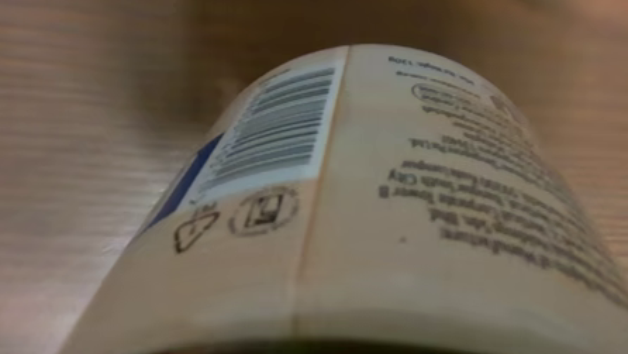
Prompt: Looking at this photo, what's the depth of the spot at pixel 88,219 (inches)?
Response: 5.5 inches

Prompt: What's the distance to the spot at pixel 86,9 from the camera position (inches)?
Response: 4.9 inches

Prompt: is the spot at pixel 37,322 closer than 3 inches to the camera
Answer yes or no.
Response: No

